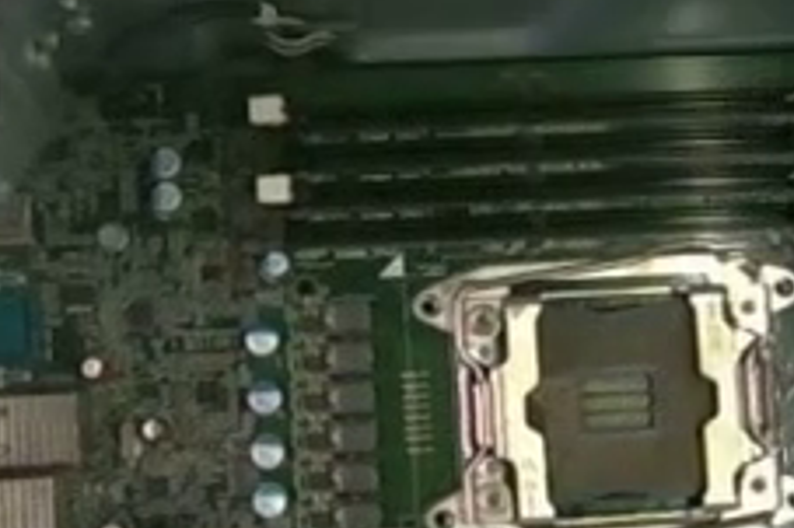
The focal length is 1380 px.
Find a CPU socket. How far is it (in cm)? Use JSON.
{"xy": [613, 407], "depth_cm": 35.9}
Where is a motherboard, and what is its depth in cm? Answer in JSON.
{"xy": [480, 449], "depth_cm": 35.6}
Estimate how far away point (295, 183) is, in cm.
35.1
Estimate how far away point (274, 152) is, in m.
0.348
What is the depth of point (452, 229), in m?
0.360
